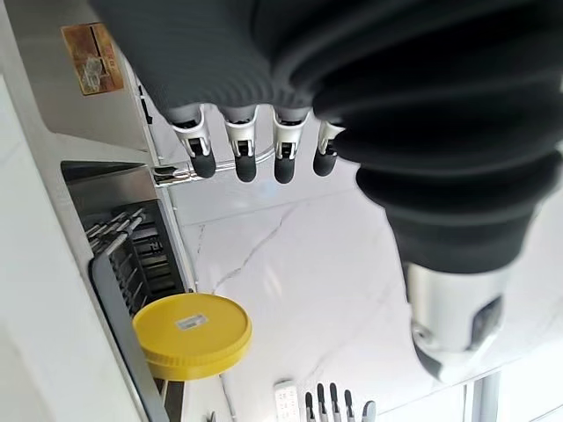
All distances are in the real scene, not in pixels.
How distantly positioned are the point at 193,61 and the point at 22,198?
14.1cm

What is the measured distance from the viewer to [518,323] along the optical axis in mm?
1102

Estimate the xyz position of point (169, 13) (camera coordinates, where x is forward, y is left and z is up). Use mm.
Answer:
(61, 26, 47)

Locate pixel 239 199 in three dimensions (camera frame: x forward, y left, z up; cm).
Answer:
(74.4, 13.1, 7.1)

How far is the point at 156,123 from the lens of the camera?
63.2 cm

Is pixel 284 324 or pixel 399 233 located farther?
pixel 284 324

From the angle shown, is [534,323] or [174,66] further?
[534,323]

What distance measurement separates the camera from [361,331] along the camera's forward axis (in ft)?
3.13

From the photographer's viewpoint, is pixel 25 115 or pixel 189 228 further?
pixel 189 228

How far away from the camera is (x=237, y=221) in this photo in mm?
758

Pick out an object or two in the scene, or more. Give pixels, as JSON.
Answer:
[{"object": "yellow plate", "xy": [192, 336]}]

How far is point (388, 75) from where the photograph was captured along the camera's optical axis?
2.21 inches

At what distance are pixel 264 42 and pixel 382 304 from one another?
99.5 cm

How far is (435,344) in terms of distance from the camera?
0.351ft

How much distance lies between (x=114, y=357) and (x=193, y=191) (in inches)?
22.26

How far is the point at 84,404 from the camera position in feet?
0.60

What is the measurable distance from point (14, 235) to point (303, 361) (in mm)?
928

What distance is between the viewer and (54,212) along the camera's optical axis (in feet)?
0.50
